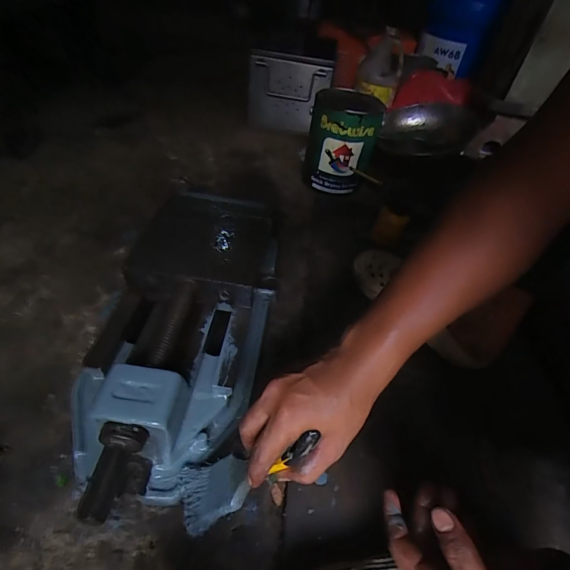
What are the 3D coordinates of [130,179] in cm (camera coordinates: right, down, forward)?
(-40.1, -27.2, 87.7)

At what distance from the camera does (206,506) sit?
32.5cm

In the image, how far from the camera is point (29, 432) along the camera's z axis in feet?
1.351

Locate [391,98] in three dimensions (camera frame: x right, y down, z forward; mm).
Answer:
(356, -622, 1129)

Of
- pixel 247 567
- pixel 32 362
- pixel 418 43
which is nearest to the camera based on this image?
pixel 247 567

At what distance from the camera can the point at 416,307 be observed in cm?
28.5

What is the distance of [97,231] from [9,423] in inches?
15.48

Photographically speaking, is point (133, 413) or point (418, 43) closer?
point (133, 413)

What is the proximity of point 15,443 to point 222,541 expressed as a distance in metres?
0.270

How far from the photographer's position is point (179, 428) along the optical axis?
376mm

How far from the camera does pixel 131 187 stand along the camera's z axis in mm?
848

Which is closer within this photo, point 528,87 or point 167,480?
point 167,480

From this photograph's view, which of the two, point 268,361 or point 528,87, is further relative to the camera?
point 528,87

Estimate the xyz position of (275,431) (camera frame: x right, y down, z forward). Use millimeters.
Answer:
(-7, 109, 253)

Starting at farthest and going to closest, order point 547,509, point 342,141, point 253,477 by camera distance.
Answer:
point 342,141 > point 547,509 > point 253,477

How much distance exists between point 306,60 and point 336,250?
738 mm

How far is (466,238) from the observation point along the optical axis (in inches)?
10.52

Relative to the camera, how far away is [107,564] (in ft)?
1.094

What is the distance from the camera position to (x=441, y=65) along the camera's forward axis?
121.8 cm

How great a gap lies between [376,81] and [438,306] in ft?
3.677

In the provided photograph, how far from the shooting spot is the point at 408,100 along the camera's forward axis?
3.697 feet

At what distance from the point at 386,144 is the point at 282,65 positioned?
1.564 ft

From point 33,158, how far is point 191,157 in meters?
0.420
